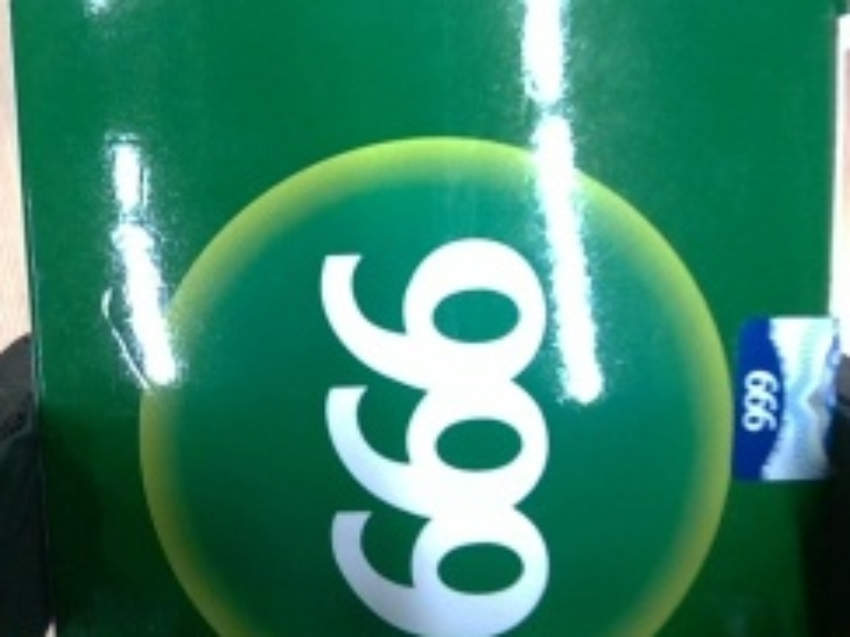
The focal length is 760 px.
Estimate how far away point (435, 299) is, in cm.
7.0
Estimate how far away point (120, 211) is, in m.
0.070
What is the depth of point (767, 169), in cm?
7.0
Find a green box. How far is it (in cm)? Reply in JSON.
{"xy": [428, 187], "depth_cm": 6.9}
